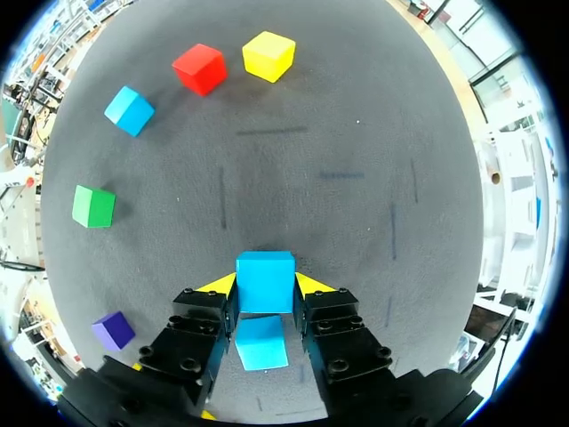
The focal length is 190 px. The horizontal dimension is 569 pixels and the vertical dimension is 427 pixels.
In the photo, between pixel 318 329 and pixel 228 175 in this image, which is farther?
pixel 228 175

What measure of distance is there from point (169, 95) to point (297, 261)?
174 mm

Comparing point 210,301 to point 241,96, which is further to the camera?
point 241,96

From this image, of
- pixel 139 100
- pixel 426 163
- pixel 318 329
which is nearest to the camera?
pixel 318 329

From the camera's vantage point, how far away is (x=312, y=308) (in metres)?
0.066

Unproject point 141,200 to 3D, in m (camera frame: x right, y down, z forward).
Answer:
(-0.103, -0.005, 0.121)

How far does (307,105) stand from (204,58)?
89 mm

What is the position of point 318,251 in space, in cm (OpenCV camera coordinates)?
(3.1, 3.0, 12.4)

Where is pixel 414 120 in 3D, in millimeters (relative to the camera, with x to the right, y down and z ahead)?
(140, -86, 132)

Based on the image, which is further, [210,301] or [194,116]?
[194,116]

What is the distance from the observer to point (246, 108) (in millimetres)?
128

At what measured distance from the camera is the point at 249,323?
0.365 ft

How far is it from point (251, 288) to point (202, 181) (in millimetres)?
78

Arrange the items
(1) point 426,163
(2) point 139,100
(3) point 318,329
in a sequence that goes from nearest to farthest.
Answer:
(3) point 318,329 → (2) point 139,100 → (1) point 426,163

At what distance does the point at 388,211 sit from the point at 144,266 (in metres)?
0.197

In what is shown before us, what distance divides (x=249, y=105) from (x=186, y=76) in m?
0.057

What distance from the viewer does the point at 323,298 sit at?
7.2 centimetres

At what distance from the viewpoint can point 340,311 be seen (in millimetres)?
65

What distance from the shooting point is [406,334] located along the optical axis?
12.1 centimetres

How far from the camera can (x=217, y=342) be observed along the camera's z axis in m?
0.054

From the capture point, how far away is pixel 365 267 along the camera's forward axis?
0.124 m

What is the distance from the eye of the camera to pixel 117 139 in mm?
123

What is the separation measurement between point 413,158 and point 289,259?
14.1cm
